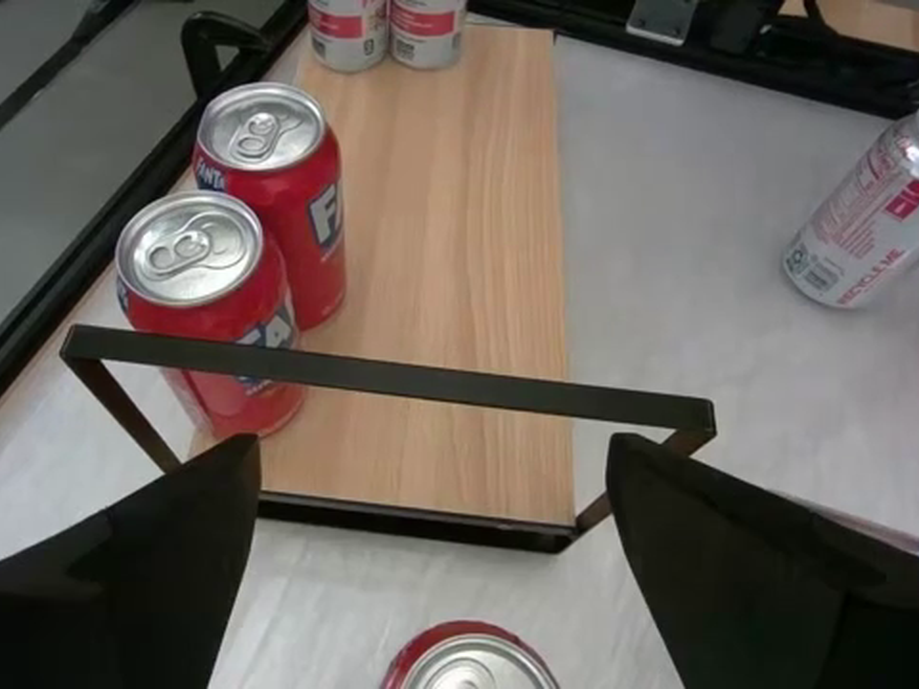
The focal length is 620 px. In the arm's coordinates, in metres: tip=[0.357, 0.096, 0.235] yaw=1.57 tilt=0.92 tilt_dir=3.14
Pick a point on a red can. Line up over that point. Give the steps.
Red can: at (265, 161)
Going straight down, the gripper lands at: (388, 647)
Gap right in the picture ≈ -0.053 m
Gap up in the picture ≈ 0.153 m
Picture right, in the arm's axes = (cos(yaw), sin(yaw)) = (cos(1.57), sin(1.57)) = (0.001, 1.000)
Picture up, in the arm's axes = (-sin(yaw), cos(yaw)) = (-1.000, 0.001)
Move = gap right × picture right + gap up × picture up = -0.053 × (0.001, 1.000) + 0.153 × (-1.000, 0.001) = (-0.153, -0.053) m
Target = tip + move = (0.357, 0.096) + (-0.153, -0.053) = (0.204, 0.043) m
Length of the move = √((-0.153)² + (-0.053)²) = 0.162 m
Lined up already (within 0.02 m)? 0.162 ≥ 0.02, so no
